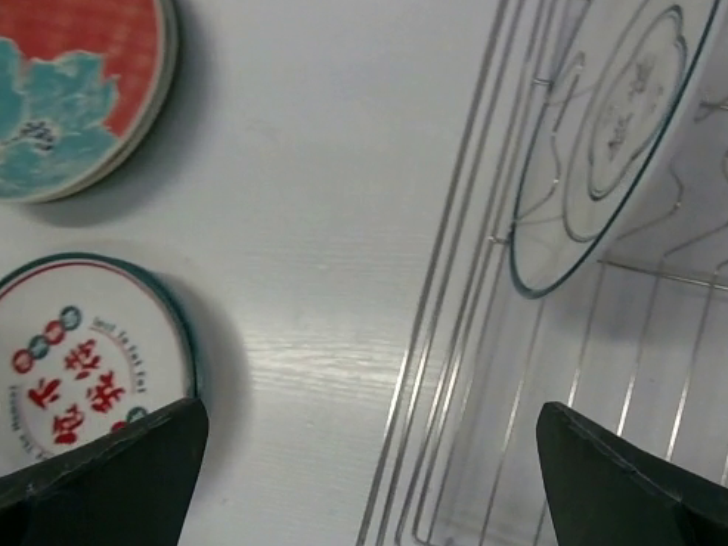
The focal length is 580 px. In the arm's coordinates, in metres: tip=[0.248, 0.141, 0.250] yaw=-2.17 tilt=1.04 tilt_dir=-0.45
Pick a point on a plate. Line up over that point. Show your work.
Plate: at (77, 344)
Spot straight below the gripper: (472, 425)
Gap right in the picture ≈ -0.283 m
Gap up in the picture ≈ 0.058 m
Picture right, in the arm's axes = (cos(yaw), sin(yaw)) = (cos(-2.17), sin(-2.17)) = (-0.564, -0.826)
Picture up, in the arm's axes = (-sin(yaw), cos(yaw)) = (0.826, -0.564)
Move = gap right * picture right + gap up * picture up = -0.283 * (-0.564, -0.826) + 0.058 * (0.826, -0.564) = (0.208, 0.201) m
Target = tip + move = (0.248, 0.141) + (0.208, 0.201) = (0.456, 0.342) m
Distance to move = sqrt(0.208^2 + 0.201^2) = 0.289 m
Lined up before moving (within 0.02 m)? 0.289 >= 0.02, so no
